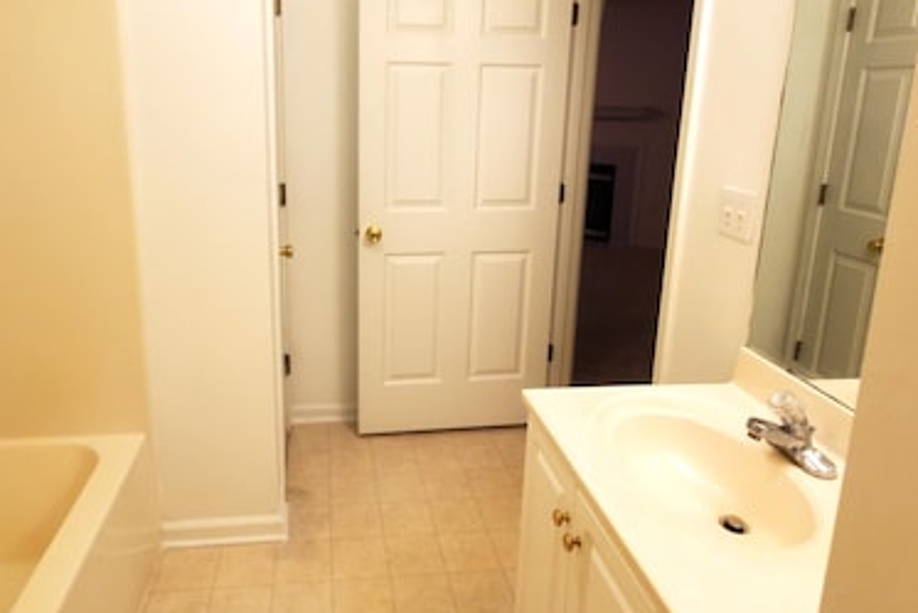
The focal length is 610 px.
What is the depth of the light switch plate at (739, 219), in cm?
148.0
